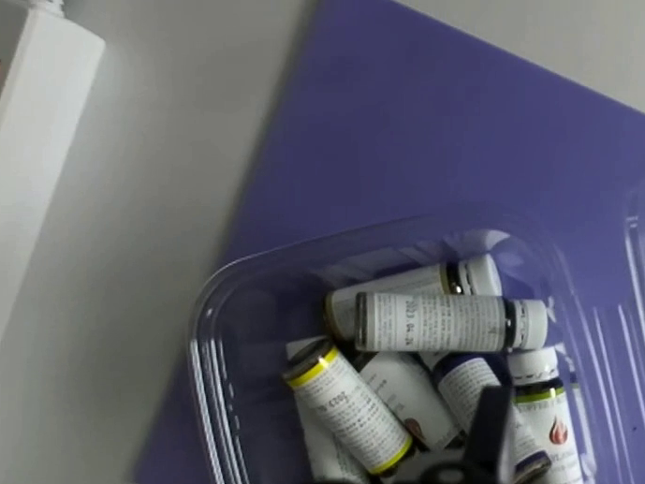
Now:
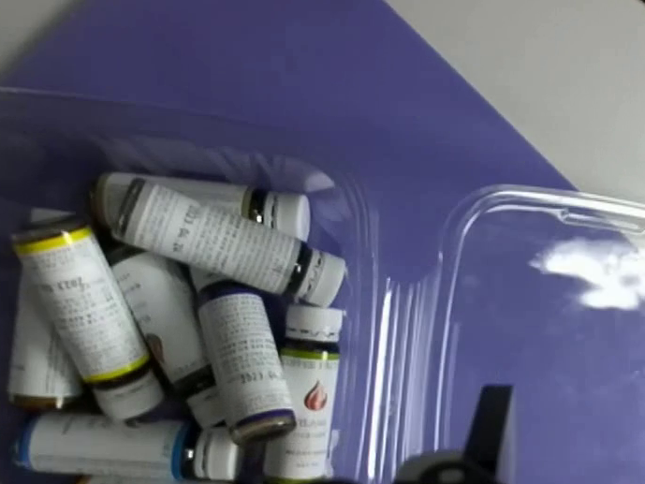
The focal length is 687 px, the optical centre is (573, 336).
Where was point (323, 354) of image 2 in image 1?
[551, 391]
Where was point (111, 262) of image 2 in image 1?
[359, 369]
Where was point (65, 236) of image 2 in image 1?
[321, 362]
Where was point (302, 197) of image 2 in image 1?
[487, 256]
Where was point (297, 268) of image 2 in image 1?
[507, 323]
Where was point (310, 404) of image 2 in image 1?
[555, 440]
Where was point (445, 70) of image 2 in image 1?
[570, 90]
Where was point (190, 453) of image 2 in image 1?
out of view
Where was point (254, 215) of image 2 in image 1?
[454, 288]
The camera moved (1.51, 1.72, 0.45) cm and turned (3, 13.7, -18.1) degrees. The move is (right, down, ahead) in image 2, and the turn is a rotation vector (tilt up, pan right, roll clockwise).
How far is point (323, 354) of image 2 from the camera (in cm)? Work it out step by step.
Same point in image 1: (551, 391)
Lens distortion: small
With the camera's turn undone = (551, 391) rotated by (-3, -13.7, 18.1) degrees = (361, 393)
Parallax in y = 393 - 354 = 39 px
Pixels from centre = 393 - 336 = 57 px
Depth = (focal length × move down - pixels from centre × move ahead) / parallax = (687 × 1.72 - 57 × 0.45) / 39 = (1181.64 - 25.65) / 39 = 1155.99 / 39 = 29.6 cm
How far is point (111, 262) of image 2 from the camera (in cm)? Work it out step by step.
Same point in image 1: (359, 369)
Lens distortion: small
With the camera's turn undone = (359, 369) rotated by (-3, -13.7, 18.1) degrees = (157, 307)
Parallax in x = 157 - 111 = 46 px
Pixels from centre = 157 - 573 = -416 px
Depth = (focal length × move right - pixels from centre × move ahead) / parallax = (687 × 1.51 - (-416) × 0.45) / 46 = (1037.37 - (-187.2)) / 46 = 1224.57 / 46 = 26.6 cm
